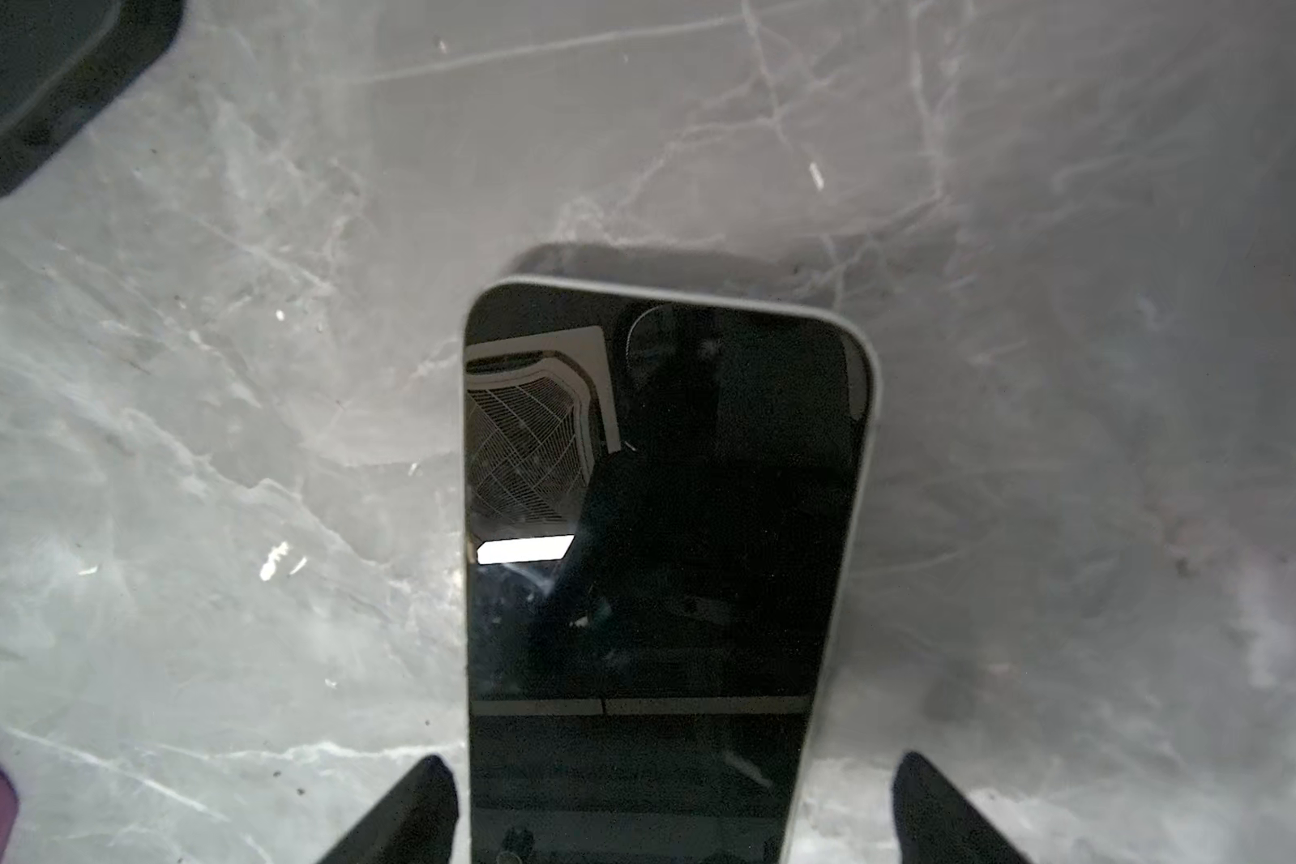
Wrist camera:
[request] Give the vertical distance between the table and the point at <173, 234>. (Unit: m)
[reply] 0.000
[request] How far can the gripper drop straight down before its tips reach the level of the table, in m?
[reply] 0.022
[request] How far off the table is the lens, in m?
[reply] 0.098
